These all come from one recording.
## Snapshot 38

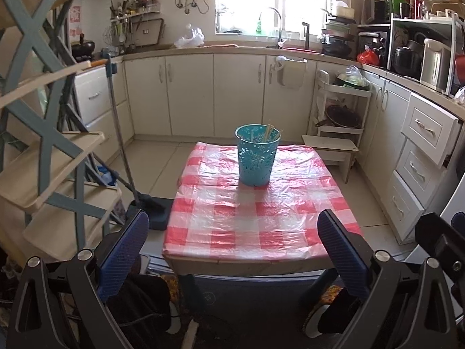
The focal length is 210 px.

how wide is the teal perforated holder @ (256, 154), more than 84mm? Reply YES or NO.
YES
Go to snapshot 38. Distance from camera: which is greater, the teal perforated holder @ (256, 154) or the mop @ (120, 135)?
the mop
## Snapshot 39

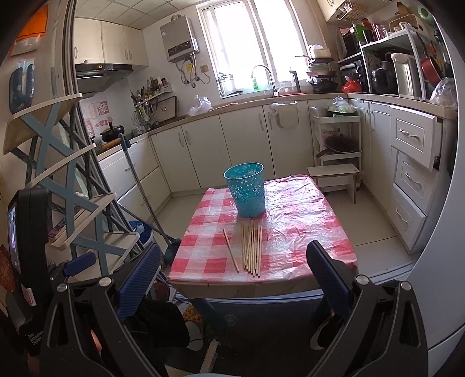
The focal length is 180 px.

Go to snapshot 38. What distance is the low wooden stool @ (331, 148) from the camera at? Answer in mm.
1211mm
